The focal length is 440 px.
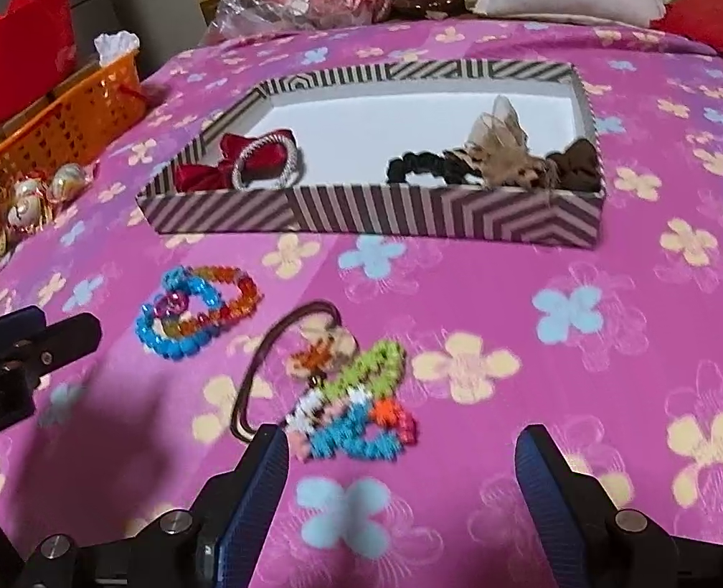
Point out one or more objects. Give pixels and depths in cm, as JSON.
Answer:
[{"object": "striped box", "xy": [363, 225], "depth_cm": 26.3}]

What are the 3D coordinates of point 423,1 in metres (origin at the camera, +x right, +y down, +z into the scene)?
(0.121, -0.638, 0.805)

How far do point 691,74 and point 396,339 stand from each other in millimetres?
531

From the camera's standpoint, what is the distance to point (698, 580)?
0.163ft

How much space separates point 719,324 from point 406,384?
0.163 metres

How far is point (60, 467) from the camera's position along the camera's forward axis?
0.649 ft

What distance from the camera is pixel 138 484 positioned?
0.182 m

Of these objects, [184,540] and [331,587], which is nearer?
[184,540]

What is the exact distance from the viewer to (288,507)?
0.162m

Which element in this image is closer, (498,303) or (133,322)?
(498,303)

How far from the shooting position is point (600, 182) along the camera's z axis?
20.0 cm

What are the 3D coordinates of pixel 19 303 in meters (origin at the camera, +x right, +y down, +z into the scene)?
(-0.337, 0.003, 0.339)

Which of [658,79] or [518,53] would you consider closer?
[658,79]

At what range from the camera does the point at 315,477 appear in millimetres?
169

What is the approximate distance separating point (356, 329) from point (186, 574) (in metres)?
0.163

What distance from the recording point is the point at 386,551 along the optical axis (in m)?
0.142

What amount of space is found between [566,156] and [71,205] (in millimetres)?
536

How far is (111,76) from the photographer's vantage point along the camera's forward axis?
546 millimetres
